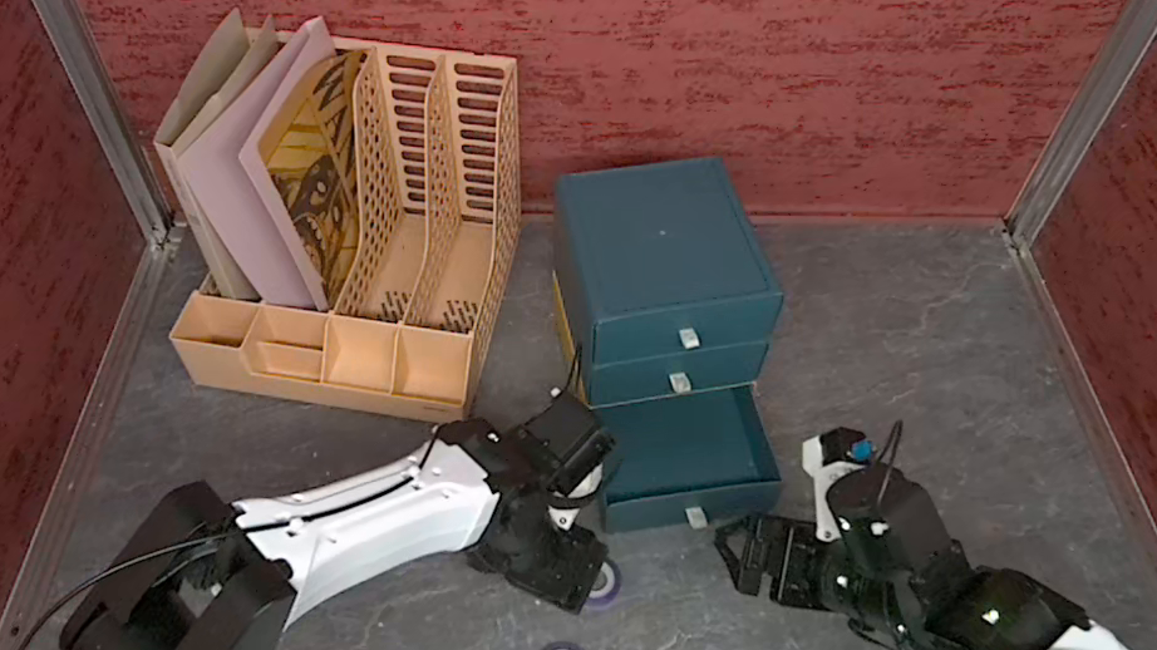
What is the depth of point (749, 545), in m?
0.733
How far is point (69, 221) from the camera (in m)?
1.060
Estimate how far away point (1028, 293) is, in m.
1.204
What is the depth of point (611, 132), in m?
1.168
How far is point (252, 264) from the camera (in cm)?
99.8
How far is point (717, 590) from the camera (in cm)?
91.4
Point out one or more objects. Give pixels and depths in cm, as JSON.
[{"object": "grey-beige folder", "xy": [237, 50], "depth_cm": 96.8}, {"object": "yellow patterned book", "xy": [311, 154], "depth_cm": 98.7}, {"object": "beige plastic desk organizer", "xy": [443, 154], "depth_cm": 112.0}]
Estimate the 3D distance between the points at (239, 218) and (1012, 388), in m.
0.902
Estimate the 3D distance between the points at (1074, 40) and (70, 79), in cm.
116.9
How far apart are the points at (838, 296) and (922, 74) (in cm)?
28.7
